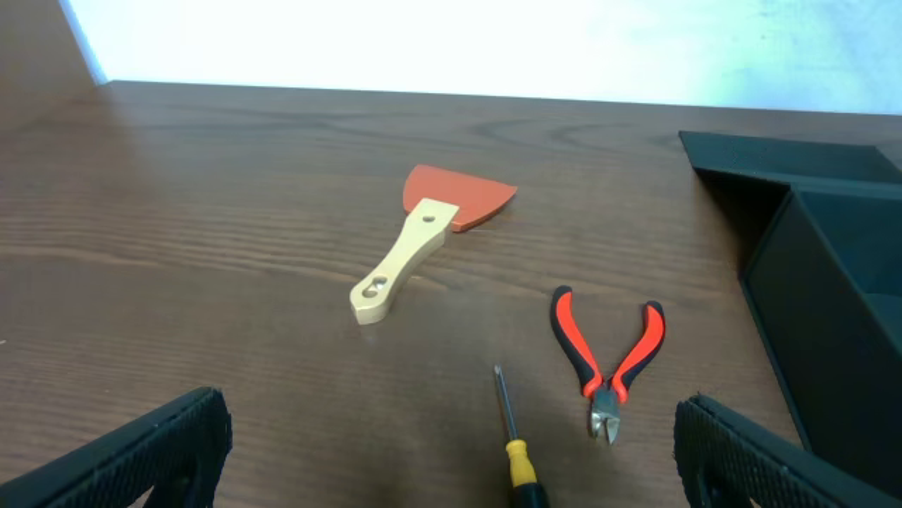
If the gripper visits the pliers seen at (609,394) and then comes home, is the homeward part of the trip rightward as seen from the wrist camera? No.
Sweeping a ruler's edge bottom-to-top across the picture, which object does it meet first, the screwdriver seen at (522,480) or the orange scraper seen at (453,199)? The screwdriver.
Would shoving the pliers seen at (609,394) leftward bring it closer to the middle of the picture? Yes.
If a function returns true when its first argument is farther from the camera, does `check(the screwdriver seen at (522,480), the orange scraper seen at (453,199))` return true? No.
